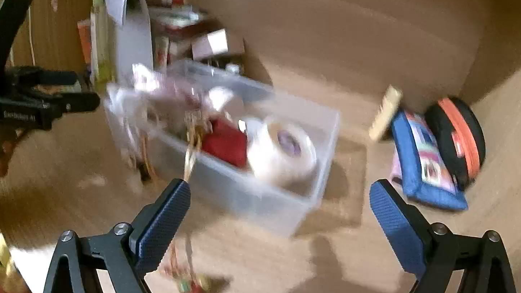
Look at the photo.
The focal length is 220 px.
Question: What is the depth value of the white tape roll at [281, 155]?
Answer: Depth: 17.7 cm.

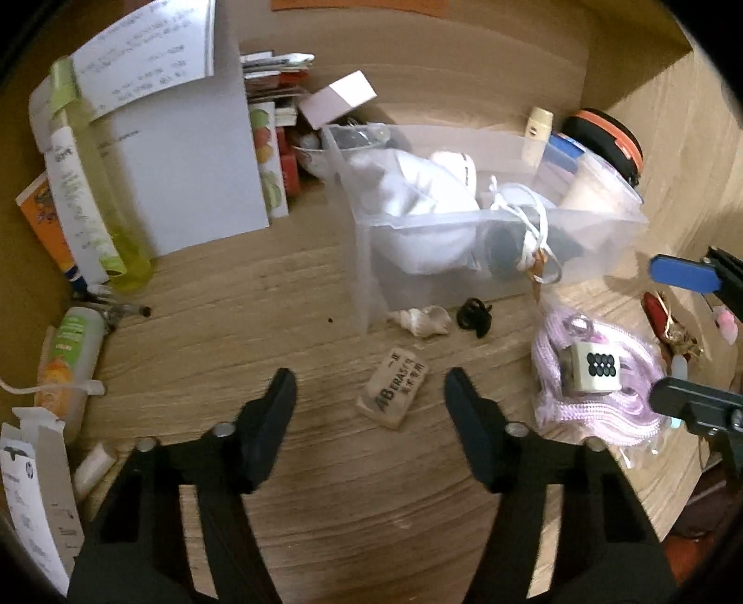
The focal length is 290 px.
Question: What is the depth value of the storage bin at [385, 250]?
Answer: Depth: 12.1 cm.

